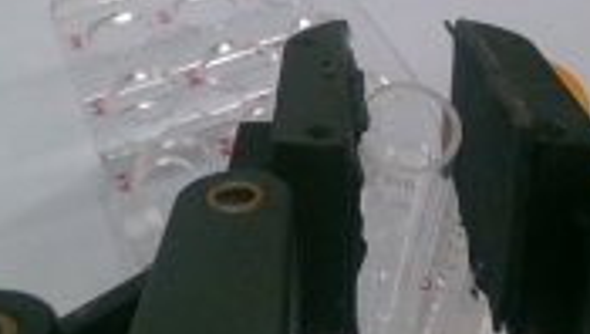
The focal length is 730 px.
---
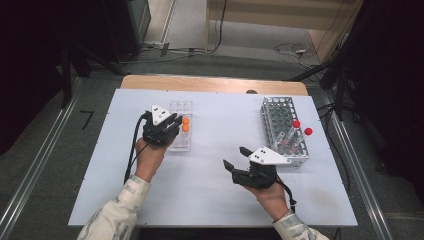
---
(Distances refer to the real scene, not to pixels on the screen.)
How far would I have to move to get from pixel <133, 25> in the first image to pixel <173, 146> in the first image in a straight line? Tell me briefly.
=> I'd say 1.7 in.
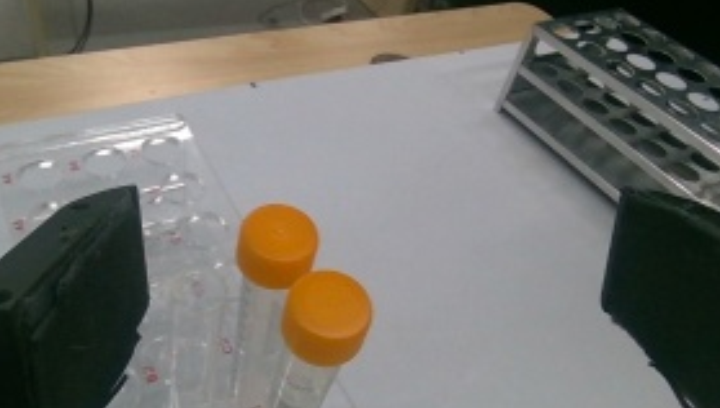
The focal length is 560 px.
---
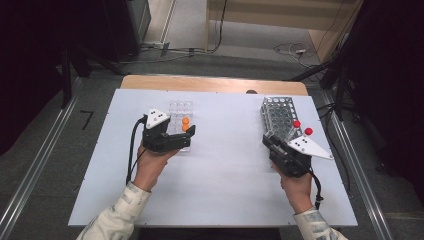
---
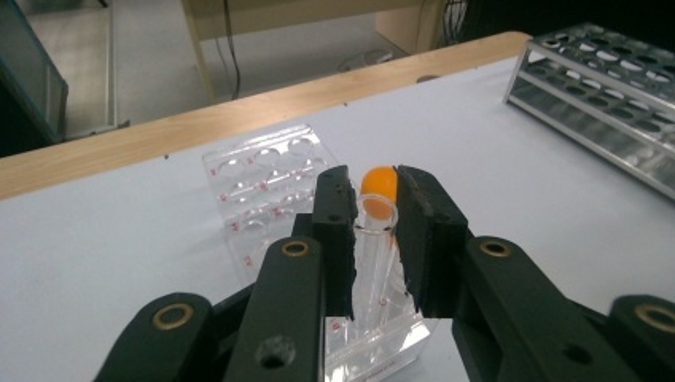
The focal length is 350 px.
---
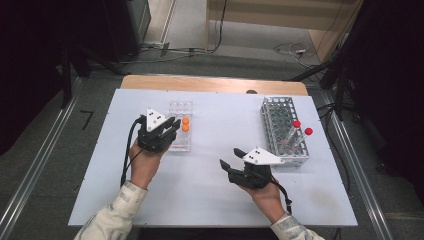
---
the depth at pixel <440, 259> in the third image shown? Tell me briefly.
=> Its depth is about 12.5 in.
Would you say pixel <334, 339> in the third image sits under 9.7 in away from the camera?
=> yes
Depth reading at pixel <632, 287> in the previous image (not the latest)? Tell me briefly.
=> It's roughly 9.5 in from the lens.
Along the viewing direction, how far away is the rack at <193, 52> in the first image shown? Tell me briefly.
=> Somewhere near 7.5 in.
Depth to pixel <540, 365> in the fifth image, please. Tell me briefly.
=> 1.8 in from the camera.
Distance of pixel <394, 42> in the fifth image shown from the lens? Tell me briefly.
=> About 82.4 in.
